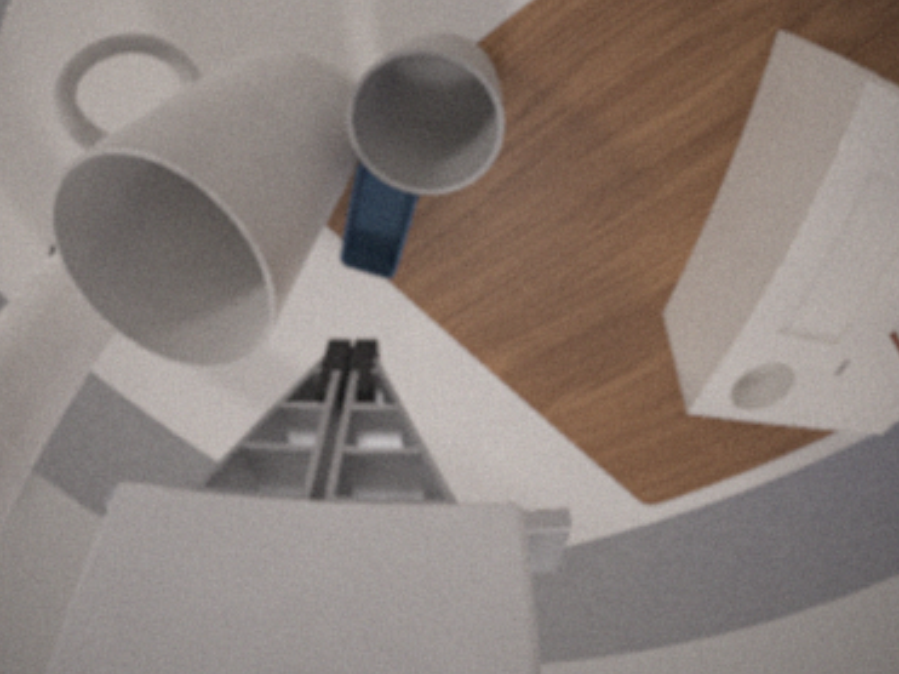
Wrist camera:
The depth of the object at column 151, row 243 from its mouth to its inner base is 12.3 centimeters.
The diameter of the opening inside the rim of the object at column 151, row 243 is 9.5 centimeters.
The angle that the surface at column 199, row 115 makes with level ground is 89 degrees.
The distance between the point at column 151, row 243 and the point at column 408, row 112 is 13.8 centimeters.
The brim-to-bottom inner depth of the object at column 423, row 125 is 5.2 centimeters.
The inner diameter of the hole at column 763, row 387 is 3.7 centimeters.
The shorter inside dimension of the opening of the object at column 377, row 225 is 2.9 centimeters.
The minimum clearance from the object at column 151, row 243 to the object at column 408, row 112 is 1.3 centimeters.
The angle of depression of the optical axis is 45 degrees.
